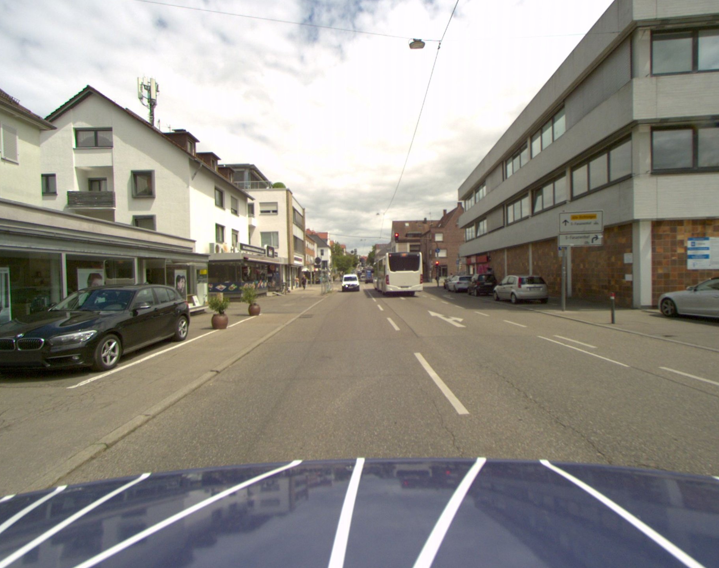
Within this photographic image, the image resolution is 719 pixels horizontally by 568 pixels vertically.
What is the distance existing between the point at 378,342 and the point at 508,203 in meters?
24.0

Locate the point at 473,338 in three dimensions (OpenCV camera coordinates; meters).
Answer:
(2.92, 1.38, 9.14)

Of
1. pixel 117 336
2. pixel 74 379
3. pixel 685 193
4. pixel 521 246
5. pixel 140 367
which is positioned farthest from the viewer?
pixel 521 246

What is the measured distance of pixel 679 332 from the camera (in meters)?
9.47

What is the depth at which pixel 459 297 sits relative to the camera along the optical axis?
25980mm

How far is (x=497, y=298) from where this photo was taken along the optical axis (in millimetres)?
20053

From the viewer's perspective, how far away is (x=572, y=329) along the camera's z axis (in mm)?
10682

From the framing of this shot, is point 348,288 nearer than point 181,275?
No

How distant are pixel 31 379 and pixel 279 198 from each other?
113 feet

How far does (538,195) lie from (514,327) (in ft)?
53.5

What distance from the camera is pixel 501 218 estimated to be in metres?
30.0

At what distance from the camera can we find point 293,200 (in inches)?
1558

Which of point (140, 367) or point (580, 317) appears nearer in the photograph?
point (140, 367)

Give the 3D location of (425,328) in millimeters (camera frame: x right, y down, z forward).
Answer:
(2043, 1367, 10988)

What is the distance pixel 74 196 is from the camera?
20.9m

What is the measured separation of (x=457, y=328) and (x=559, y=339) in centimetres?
274

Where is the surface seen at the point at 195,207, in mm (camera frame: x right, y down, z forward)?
(-10121, -4710, 22091)

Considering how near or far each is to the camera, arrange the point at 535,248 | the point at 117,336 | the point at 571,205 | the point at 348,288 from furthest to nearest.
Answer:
the point at 348,288
the point at 535,248
the point at 571,205
the point at 117,336

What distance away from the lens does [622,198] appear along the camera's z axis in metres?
13.7

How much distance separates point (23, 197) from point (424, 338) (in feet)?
53.3

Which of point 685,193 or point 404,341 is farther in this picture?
point 685,193

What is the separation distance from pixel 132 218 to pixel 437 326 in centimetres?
1966

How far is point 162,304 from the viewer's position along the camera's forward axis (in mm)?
8457
